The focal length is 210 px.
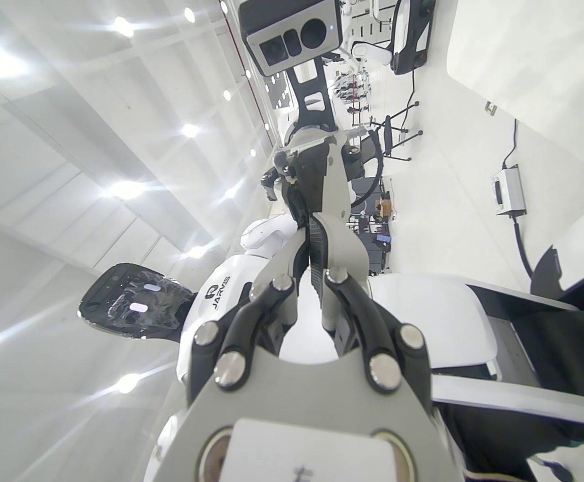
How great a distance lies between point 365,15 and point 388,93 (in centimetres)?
130.4

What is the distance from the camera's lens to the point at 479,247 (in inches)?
59.89

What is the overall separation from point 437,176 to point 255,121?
247.54 inches

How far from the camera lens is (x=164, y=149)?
4.23m

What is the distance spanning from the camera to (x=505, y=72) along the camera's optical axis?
0.32m

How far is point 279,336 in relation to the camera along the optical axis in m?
0.08

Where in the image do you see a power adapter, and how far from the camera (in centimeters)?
[505, 191], 114.5 centimeters

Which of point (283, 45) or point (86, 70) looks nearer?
point (283, 45)

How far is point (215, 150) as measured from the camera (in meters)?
5.36

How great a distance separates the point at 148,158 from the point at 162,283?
4.61 metres

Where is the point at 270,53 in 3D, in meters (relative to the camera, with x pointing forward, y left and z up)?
(0.148, 0.029, 0.126)

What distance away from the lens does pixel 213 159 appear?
5289 mm

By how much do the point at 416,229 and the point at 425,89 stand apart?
69.60 inches

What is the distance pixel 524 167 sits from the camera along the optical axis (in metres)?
1.09

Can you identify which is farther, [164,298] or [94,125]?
[94,125]

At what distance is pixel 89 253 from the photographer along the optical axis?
129.47 inches

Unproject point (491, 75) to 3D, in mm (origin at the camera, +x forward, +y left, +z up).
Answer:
(346, -309, 255)

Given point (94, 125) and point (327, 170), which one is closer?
point (327, 170)
